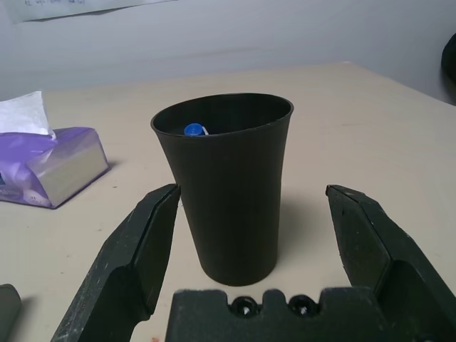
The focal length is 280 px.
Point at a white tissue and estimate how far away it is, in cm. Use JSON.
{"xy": [23, 114], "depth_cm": 33.5}
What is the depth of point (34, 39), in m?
1.394
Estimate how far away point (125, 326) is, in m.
0.079
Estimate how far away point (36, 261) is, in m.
0.238
